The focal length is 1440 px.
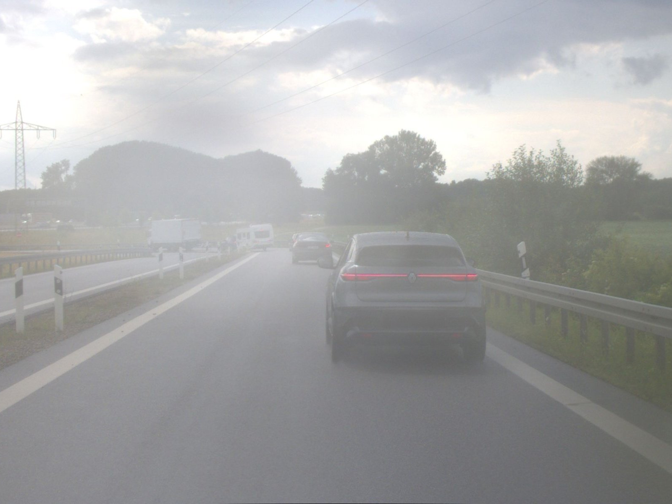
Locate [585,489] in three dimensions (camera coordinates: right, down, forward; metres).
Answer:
(1.48, 1.39, 8.52)

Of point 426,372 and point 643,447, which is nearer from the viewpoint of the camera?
point 643,447

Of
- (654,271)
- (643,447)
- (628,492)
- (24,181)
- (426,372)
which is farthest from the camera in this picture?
(654,271)

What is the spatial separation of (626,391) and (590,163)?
26.0m

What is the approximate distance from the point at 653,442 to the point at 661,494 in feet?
6.54

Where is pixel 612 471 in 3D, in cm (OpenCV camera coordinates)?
(176, 140, 919)

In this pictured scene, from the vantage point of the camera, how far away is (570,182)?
3860cm

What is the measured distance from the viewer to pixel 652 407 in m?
12.7

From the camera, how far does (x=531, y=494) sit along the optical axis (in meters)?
8.45

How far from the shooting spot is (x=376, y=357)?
15155 mm

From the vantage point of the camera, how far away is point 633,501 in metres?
8.14

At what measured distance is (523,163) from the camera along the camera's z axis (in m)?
38.8

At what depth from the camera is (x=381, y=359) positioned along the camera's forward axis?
1513 centimetres

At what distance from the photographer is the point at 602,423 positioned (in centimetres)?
1148

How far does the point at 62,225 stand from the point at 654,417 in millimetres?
12845

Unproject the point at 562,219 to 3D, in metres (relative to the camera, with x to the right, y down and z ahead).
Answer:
(6.09, -0.86, 38.71)

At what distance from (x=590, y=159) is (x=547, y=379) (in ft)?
81.8

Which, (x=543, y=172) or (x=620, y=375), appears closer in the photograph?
(x=620, y=375)

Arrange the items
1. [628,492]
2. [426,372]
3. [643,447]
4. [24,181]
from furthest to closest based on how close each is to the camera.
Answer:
[24,181] > [426,372] > [643,447] > [628,492]

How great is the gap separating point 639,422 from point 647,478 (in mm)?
2382

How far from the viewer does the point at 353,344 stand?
49.7 ft

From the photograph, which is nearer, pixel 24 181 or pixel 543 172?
pixel 24 181

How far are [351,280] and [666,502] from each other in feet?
24.2
